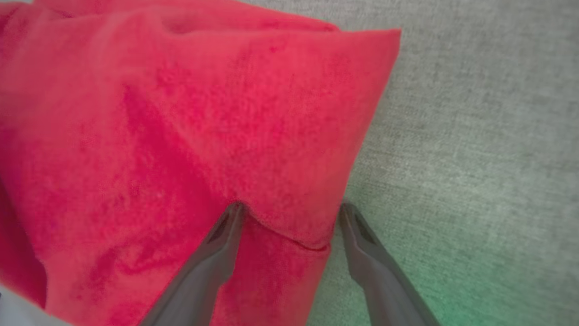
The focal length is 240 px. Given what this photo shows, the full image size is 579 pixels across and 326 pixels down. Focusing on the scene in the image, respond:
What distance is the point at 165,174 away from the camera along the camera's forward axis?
11.2 centimetres

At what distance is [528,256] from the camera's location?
0.07 meters

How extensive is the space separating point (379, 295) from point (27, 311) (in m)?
0.23

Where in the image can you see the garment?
(169, 128)

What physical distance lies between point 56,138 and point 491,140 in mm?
201

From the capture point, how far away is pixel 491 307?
0.07m

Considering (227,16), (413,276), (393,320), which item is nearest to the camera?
(393,320)

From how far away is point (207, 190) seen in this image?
10.6 cm

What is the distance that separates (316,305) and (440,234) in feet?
0.17

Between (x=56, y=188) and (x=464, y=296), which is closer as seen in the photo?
(x=464, y=296)

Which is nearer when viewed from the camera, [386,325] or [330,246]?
[386,325]

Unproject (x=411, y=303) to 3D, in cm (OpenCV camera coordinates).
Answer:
(3.1, 3.6, 6.1)

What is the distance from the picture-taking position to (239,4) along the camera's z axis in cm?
11.0

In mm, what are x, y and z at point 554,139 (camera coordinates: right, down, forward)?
(83, -7, 73)

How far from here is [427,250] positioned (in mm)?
81

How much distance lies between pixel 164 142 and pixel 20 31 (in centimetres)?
14.4

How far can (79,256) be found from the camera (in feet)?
0.40

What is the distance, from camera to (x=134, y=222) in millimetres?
115
